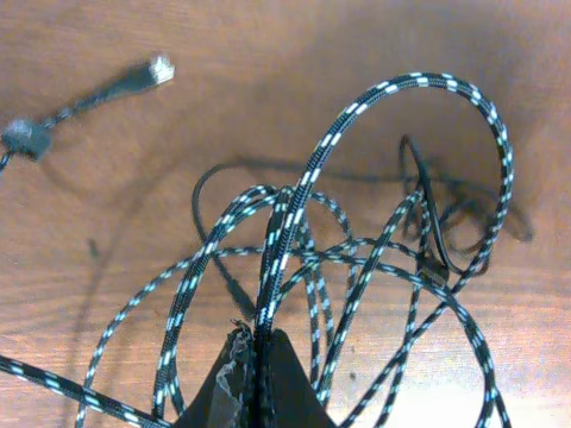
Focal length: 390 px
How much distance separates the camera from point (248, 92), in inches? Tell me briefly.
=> Point (248, 92) is at a depth of 11.0 inches.
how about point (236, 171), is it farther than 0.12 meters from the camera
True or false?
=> True.
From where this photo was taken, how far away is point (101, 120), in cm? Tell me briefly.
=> The depth of point (101, 120) is 24.6 centimeters.
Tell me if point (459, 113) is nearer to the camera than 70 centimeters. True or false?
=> True.
